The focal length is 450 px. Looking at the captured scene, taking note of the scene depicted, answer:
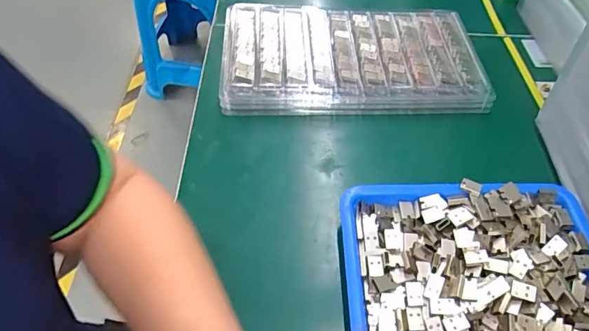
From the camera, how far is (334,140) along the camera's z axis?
46.9cm

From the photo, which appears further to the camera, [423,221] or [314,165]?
[314,165]

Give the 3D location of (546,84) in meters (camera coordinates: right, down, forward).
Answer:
(0.303, -0.098, 0.509)

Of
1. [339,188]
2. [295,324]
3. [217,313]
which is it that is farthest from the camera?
[339,188]

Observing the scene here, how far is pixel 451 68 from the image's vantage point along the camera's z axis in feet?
1.636

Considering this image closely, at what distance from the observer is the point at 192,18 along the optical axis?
1.860 m

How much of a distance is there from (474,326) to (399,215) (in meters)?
0.109

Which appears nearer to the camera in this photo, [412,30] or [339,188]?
[339,188]

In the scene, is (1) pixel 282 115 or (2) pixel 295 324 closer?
(2) pixel 295 324

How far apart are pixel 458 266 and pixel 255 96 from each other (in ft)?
0.882

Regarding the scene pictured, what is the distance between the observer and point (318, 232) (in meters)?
0.389

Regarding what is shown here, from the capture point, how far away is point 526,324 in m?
0.307

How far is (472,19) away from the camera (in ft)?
1.964

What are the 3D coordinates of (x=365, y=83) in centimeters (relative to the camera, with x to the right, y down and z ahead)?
(7.9, -9.1, 49.0)

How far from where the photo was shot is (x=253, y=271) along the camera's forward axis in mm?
374

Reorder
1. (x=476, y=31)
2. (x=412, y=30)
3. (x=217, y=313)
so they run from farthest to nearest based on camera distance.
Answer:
(x=476, y=31) → (x=412, y=30) → (x=217, y=313)

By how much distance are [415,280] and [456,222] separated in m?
0.061

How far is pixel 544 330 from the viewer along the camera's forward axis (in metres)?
0.304

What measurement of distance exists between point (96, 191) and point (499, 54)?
0.496m

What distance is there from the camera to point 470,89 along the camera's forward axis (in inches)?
18.81

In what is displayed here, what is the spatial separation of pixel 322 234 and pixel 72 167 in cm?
19.5

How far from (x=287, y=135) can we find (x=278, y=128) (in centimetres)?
1.5

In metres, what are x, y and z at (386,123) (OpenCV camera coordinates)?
(0.101, -0.046, 0.484)
